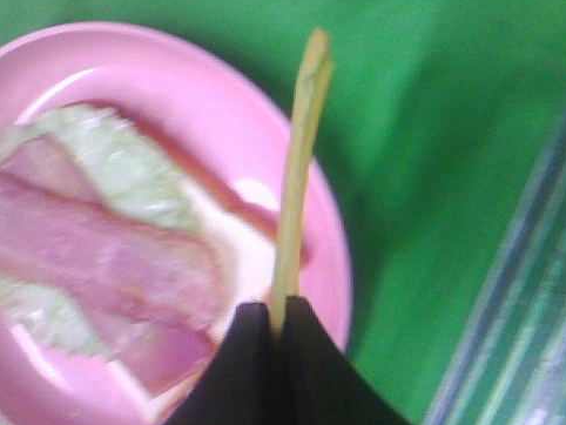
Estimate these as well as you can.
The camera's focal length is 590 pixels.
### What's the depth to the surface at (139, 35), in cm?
approx. 24.6 cm

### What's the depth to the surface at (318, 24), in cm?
approx. 25.6 cm

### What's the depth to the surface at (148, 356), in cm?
approx. 26.3 cm

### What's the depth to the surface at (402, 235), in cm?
approx. 25.9 cm

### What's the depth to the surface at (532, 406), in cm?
approx. 25.5 cm

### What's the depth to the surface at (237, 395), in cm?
approx. 8.1 cm

